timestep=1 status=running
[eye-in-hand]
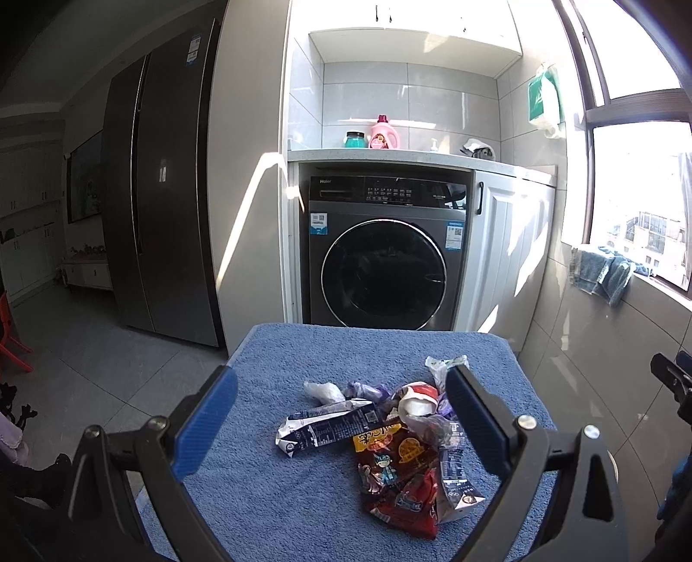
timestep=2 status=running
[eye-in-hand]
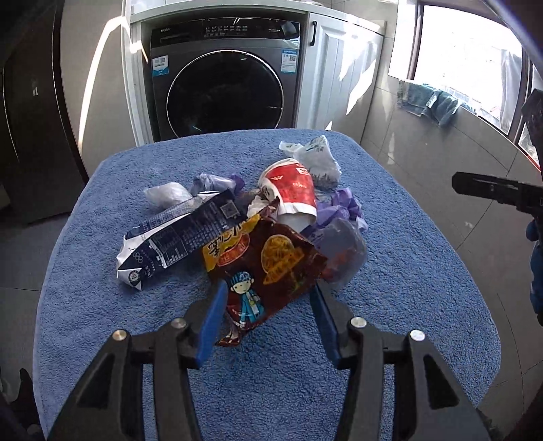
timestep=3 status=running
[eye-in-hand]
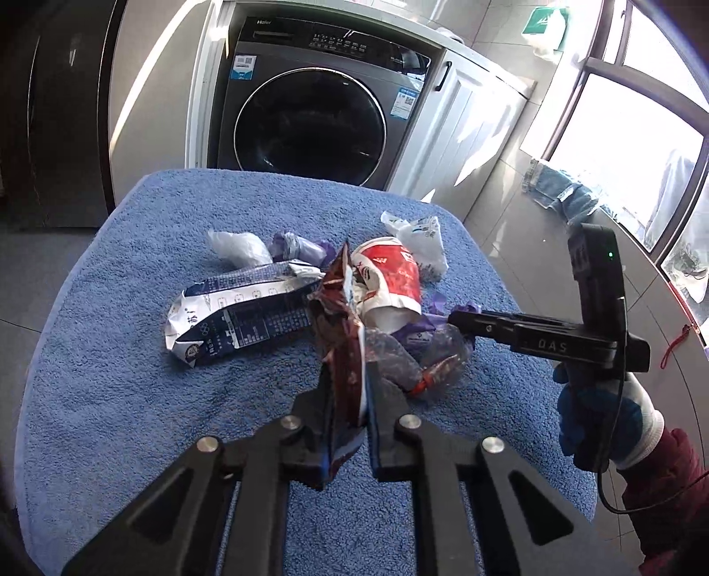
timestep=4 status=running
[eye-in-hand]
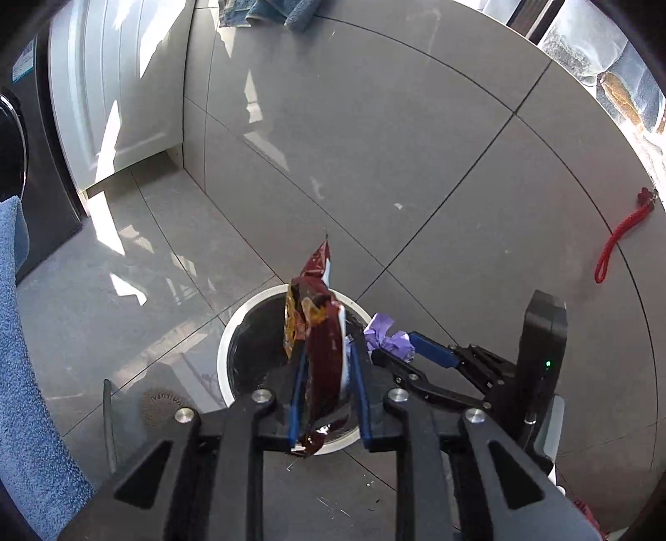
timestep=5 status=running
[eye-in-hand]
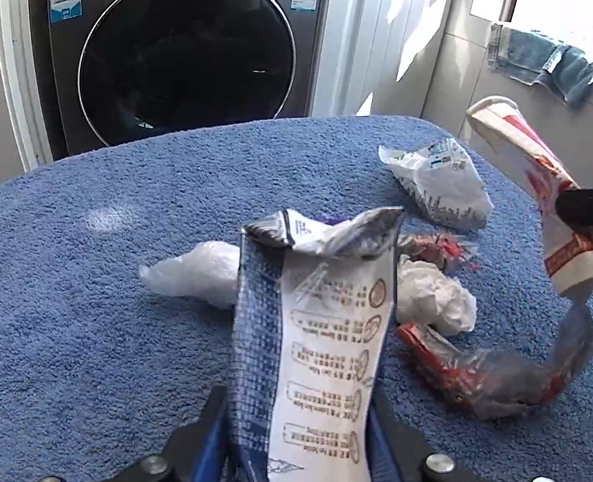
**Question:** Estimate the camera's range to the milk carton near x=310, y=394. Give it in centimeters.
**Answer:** 9.9 cm

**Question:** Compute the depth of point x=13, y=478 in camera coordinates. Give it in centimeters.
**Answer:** 10.6 cm

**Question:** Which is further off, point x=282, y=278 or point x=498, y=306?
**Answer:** point x=498, y=306

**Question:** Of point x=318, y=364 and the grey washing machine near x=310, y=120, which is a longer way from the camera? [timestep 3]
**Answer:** the grey washing machine near x=310, y=120

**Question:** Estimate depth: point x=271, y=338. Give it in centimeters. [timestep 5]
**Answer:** 10.6 cm

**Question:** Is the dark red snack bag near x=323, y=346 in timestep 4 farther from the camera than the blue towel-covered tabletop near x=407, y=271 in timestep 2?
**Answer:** nope

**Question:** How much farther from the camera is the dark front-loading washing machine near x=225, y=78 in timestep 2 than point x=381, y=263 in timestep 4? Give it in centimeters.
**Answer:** 22.2 cm

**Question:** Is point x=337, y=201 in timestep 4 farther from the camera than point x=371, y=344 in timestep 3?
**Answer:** yep

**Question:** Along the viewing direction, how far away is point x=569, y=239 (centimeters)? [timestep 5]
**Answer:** 14.7 cm

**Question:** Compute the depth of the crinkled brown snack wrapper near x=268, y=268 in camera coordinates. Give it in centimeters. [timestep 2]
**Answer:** 12.4 cm

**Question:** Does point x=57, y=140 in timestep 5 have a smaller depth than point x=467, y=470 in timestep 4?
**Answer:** nope

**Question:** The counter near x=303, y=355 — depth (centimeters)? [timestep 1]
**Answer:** 50.7 cm

